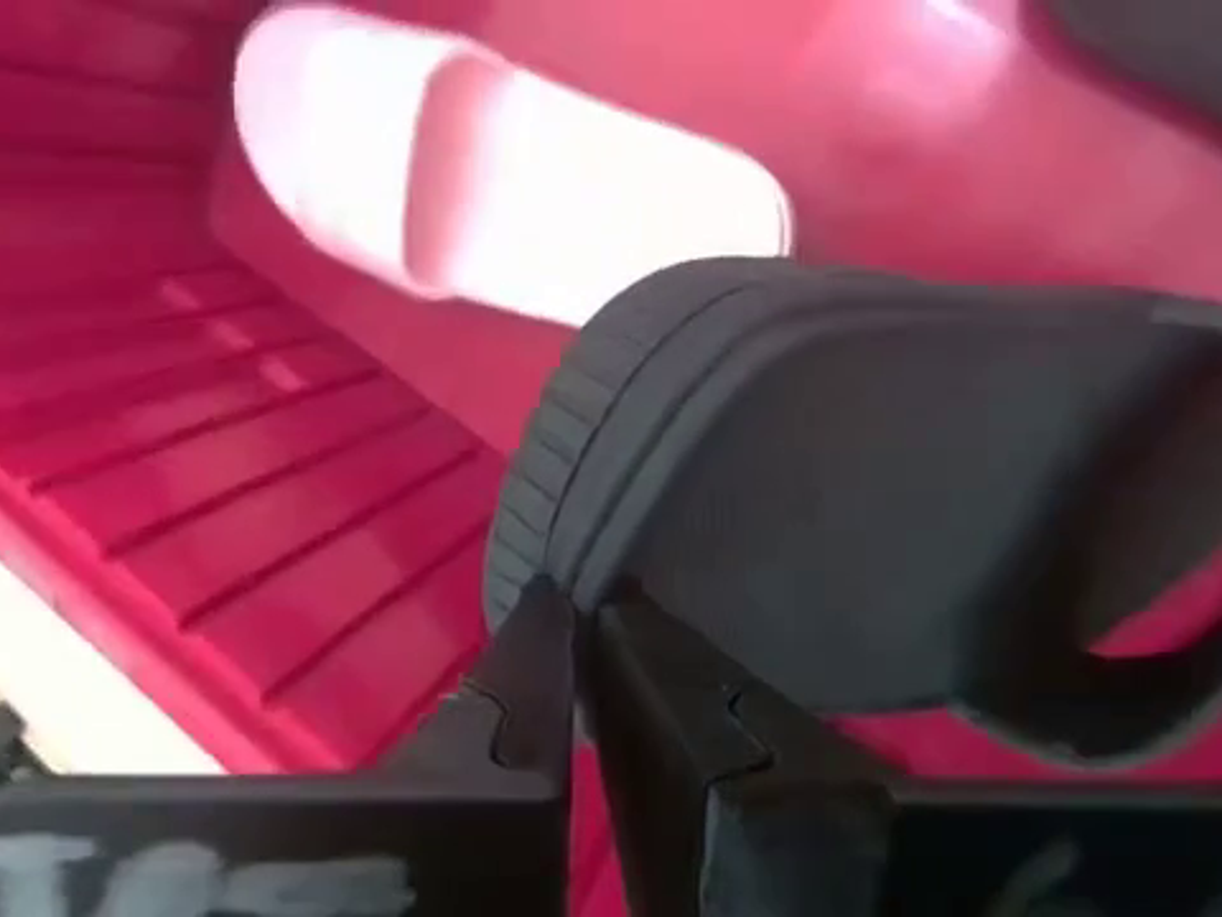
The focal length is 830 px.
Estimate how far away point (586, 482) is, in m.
0.108
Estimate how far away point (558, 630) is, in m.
0.086
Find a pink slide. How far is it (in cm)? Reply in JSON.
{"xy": [490, 189], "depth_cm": 31.6}
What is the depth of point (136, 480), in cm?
26.4
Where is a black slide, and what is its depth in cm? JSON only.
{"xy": [1215, 52], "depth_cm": 23.5}
